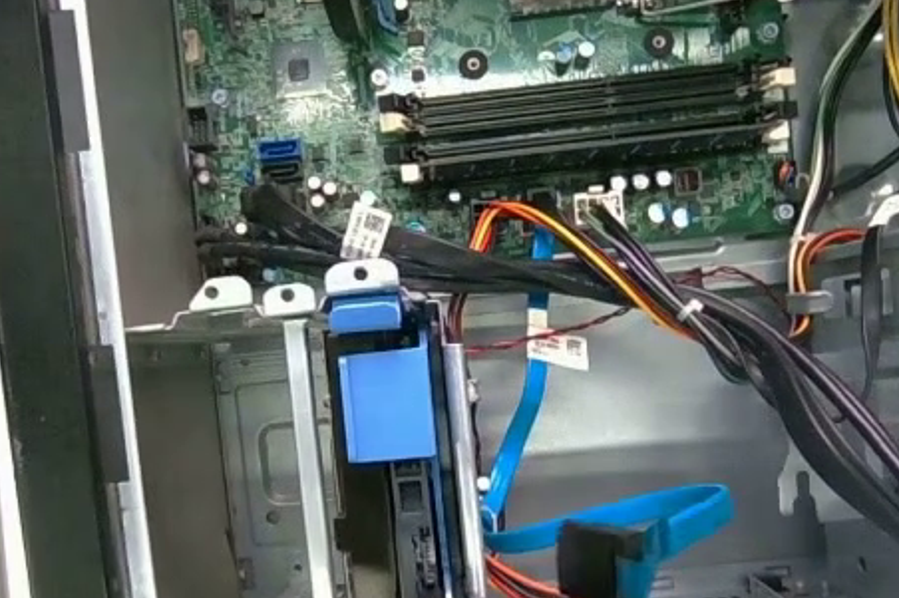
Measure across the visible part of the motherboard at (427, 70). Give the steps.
Real size ≈ 24.3 cm
Edge pixels: (181, 70), (788, 70)
Apparent size = 788 - 181 = 607 px
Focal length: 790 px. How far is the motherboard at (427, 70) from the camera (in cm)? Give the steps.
Distance from the camera = focal length · real size / apparent size = 790 · 24.3 / 607 = 31.6 cm
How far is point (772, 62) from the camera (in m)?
0.30
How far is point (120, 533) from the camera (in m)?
0.18
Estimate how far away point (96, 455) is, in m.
0.18
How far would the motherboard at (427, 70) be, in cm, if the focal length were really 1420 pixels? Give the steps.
Distance from the camera = focal length · real size / apparent size = 1420 · 24.3 / 607 = 56.8 cm
